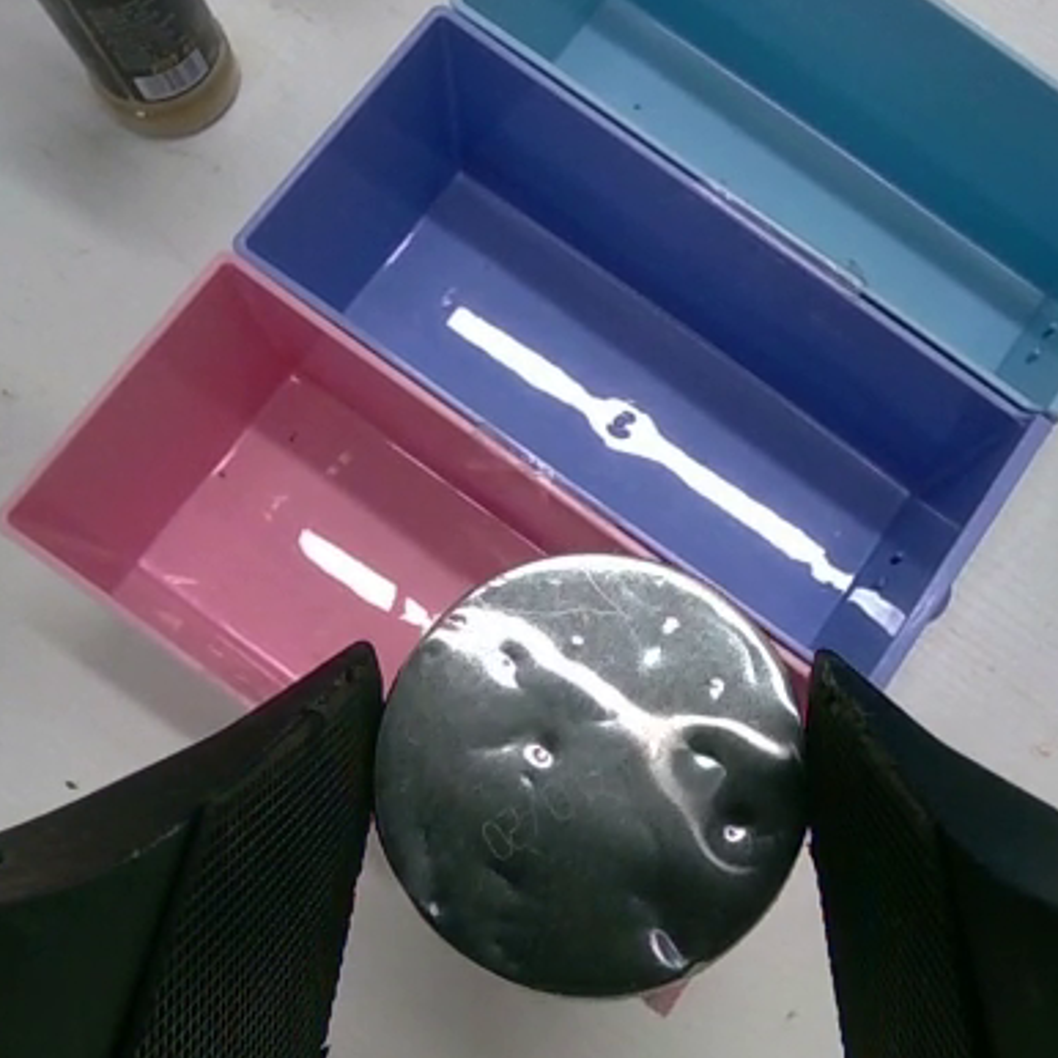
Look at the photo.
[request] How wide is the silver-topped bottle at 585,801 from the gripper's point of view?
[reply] ~5.2 cm
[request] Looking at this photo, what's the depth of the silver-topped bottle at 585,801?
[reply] ~13.0 cm
